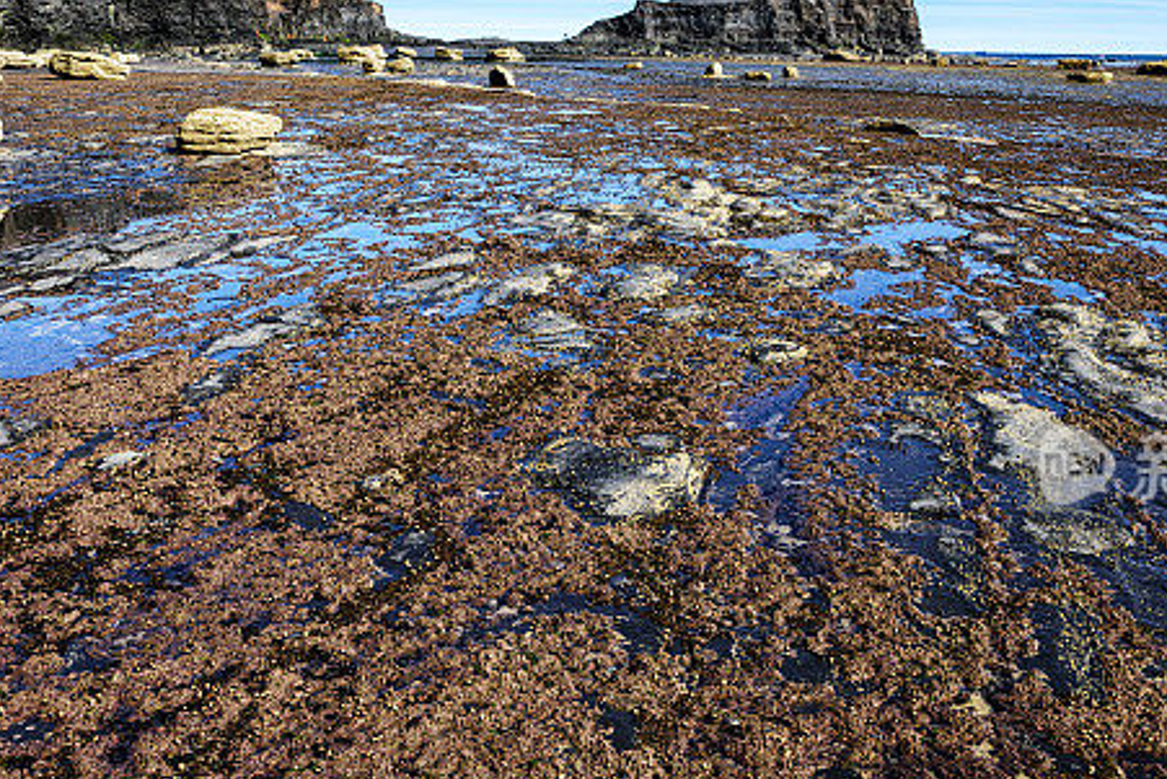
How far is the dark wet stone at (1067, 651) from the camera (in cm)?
253.5
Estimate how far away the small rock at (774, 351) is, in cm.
492.2
